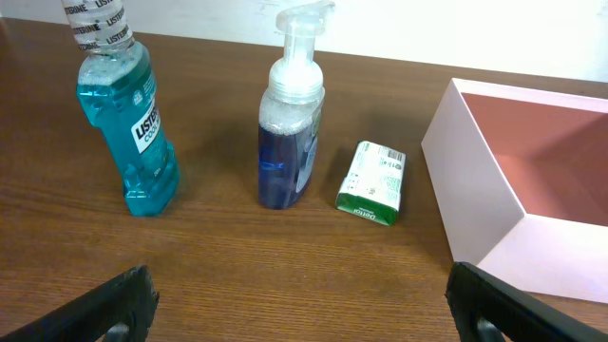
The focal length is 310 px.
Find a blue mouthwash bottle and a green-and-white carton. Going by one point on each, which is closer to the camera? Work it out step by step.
Blue mouthwash bottle: at (128, 123), depth ≈ 21.6 cm
Green-and-white carton: at (373, 182), depth ≈ 30.1 cm
Comparison: 21.6 < 30.1
Answer: blue mouthwash bottle
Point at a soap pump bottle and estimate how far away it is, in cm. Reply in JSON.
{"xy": [289, 123], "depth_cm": 23.4}
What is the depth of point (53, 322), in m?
0.061
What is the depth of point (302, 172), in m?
0.282
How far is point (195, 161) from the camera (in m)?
0.335
